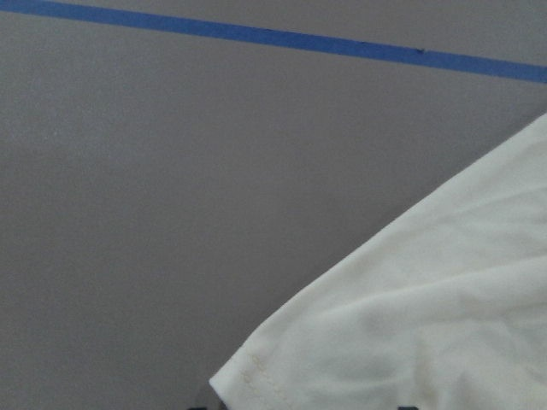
<question>Which is the far one, the spot at [173, 134] or the spot at [397, 366]?</question>
<answer>spot at [173, 134]</answer>
<question>Need to know the nearer one: the spot at [218, 397] or the spot at [312, 36].</question>
<answer>spot at [218, 397]</answer>
<question>please estimate depth for the spot at [328, 55]
(in meters) Leave out the unit.</question>
<answer>0.204</answer>
<question>How much distance separates the camera from the spot at [130, 289] in meters? Leave out the unit.</question>
<answer>0.172</answer>
<question>The spot at [125, 199] is how far from the camera in meters? Leave out the unit.</question>
<answer>0.183</answer>
